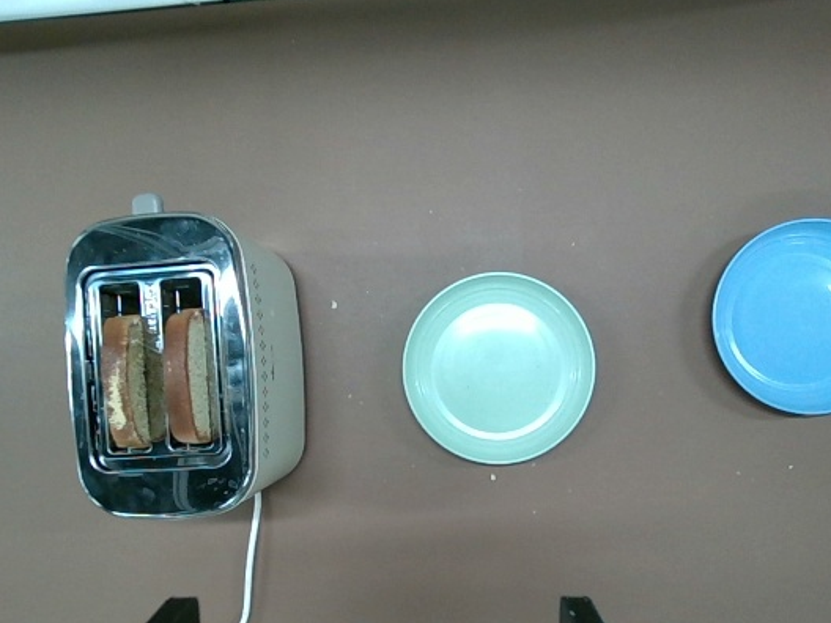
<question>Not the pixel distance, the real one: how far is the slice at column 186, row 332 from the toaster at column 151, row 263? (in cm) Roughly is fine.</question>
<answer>Estimated: 8 centimetres.</answer>
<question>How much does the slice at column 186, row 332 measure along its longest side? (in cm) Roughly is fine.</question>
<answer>Approximately 10 centimetres.</answer>
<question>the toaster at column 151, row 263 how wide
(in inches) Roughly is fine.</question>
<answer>Approximately 8 inches.</answer>
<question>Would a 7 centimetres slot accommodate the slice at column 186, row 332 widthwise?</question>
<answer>yes</answer>
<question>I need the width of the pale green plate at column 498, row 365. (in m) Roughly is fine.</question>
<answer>About 0.20 metres.</answer>
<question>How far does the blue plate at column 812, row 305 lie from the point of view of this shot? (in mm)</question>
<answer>621 millimetres from the camera.</answer>
